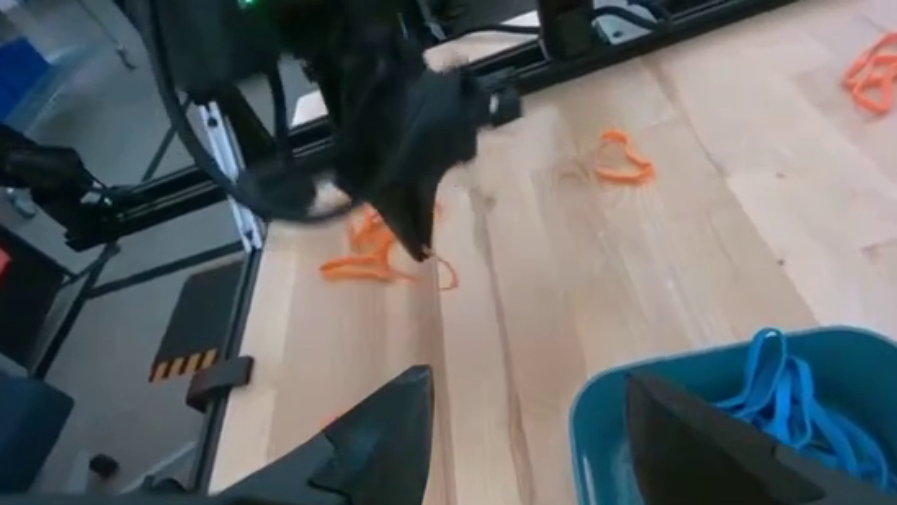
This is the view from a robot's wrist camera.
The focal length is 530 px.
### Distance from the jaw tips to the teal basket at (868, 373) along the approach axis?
About 4.9 in.

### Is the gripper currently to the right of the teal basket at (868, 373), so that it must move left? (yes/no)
No.

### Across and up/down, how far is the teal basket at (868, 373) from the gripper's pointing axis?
Right 6.8 in and down 2.6 in.

